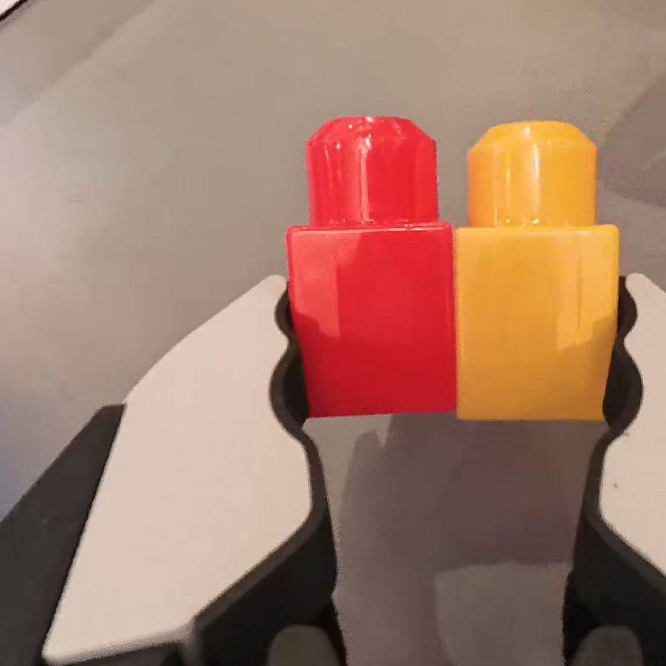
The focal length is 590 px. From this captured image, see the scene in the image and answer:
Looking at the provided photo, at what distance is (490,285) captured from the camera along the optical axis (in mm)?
110

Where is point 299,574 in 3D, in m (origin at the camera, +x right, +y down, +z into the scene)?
(-0.003, 0.028, 0.073)

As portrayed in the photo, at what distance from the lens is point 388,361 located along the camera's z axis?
0.385 ft

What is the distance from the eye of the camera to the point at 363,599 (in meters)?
0.163

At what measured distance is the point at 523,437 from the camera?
161 millimetres

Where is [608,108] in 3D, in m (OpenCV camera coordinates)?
(0.098, -0.079, 0.190)

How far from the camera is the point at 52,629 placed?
0.069 m

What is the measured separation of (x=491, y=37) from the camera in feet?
0.727

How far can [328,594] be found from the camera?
0.079 m

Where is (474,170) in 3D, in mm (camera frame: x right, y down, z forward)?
(30, -33, 117)

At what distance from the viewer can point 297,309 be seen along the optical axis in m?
0.118

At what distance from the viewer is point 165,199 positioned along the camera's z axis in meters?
0.249
